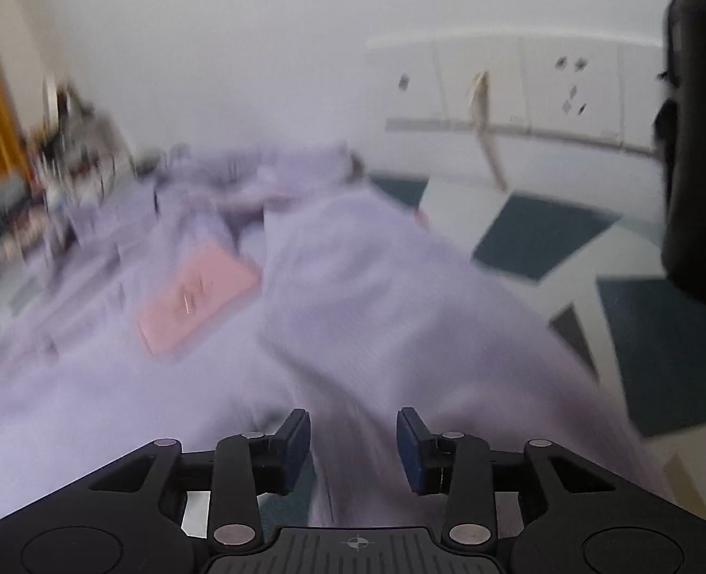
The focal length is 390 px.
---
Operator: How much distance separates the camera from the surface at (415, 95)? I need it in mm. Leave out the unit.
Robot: 384
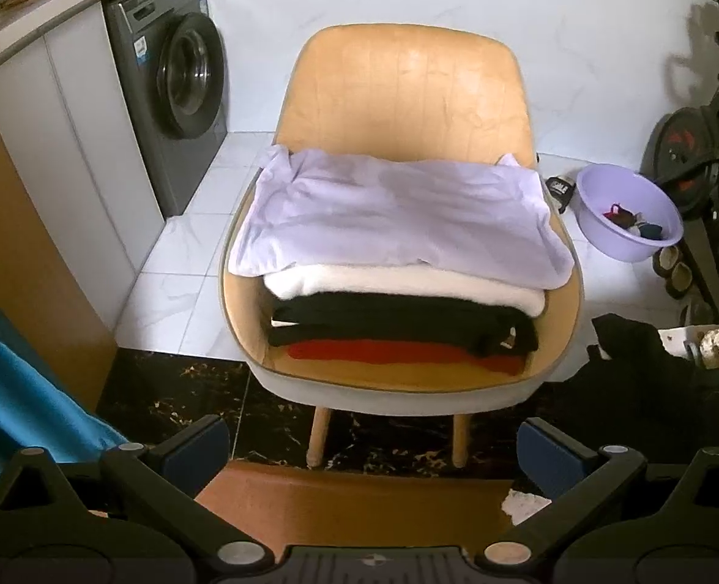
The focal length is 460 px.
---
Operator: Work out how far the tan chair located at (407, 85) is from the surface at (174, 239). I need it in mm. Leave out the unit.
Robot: 1069
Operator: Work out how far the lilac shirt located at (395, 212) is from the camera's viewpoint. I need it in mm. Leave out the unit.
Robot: 611
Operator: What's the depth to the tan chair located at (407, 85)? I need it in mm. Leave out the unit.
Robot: 758
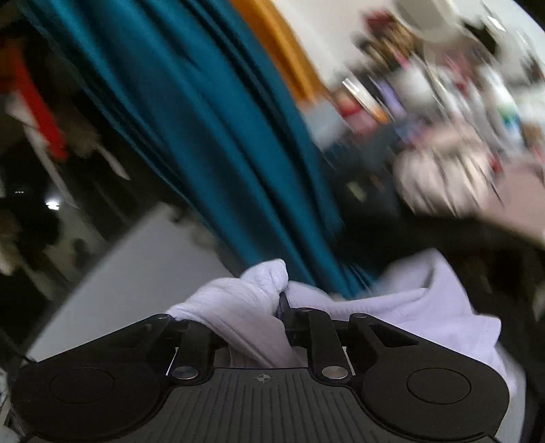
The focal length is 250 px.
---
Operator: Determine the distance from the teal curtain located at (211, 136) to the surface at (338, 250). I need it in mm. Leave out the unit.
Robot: 406
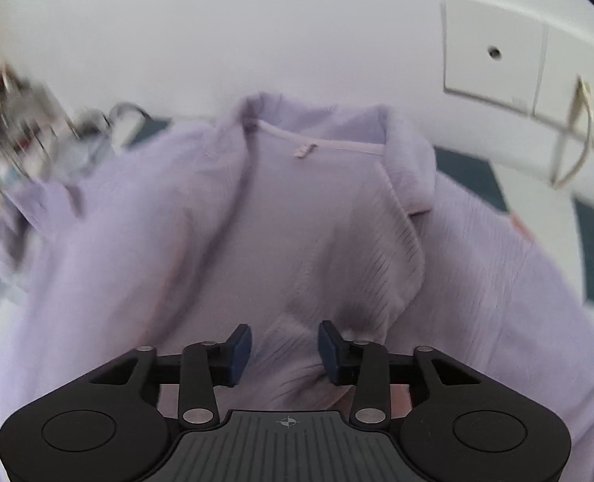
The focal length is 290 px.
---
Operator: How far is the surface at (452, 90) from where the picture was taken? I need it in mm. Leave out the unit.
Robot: 230
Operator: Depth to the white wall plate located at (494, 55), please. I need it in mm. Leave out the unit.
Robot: 176
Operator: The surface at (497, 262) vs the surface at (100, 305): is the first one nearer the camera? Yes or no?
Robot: Yes
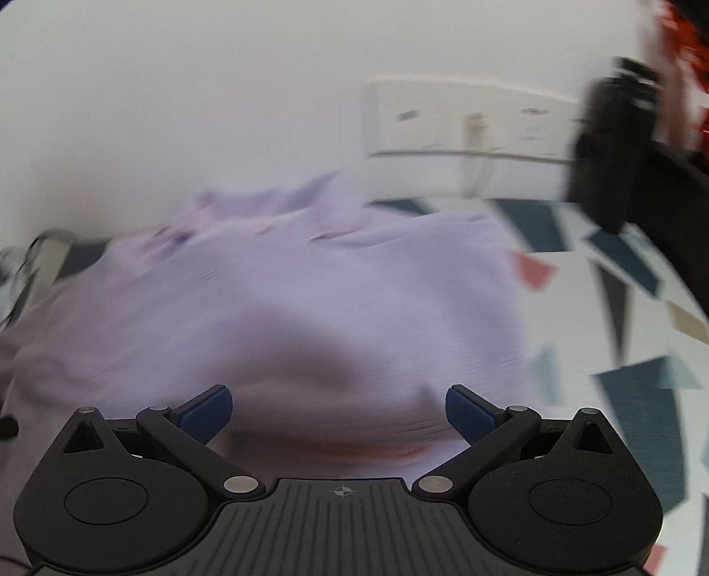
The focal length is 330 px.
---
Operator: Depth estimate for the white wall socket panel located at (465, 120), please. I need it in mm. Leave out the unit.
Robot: 318
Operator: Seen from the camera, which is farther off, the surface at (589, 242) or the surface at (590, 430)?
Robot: surface at (589, 242)
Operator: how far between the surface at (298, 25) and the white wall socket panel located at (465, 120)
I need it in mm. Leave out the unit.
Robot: 210
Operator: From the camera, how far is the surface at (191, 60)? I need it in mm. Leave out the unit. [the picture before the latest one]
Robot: 339
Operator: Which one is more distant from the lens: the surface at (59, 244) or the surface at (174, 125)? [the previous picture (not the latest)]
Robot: surface at (174, 125)
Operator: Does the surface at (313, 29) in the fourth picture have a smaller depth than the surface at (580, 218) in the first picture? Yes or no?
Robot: Yes
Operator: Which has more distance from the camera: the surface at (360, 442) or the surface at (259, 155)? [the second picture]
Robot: surface at (259, 155)
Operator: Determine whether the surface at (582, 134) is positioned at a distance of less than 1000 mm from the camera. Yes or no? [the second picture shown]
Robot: No
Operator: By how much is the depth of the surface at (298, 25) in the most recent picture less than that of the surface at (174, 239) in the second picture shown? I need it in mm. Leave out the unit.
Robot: 1276
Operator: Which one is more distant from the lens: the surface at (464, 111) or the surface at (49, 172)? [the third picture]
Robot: surface at (49, 172)
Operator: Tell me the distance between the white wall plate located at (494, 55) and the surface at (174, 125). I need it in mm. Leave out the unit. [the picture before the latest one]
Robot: 444
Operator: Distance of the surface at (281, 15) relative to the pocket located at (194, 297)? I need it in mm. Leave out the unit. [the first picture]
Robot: 358
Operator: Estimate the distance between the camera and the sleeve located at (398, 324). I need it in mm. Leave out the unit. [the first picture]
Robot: 257
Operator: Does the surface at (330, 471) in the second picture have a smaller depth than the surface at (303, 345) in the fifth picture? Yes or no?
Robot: No
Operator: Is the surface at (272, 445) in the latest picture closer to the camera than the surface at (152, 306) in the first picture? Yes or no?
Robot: Yes
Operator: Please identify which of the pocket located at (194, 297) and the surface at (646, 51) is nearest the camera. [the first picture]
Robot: surface at (646, 51)
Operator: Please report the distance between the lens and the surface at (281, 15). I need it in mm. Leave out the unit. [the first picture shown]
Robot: 414
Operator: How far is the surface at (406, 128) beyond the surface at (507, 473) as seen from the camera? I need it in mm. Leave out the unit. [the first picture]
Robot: 334
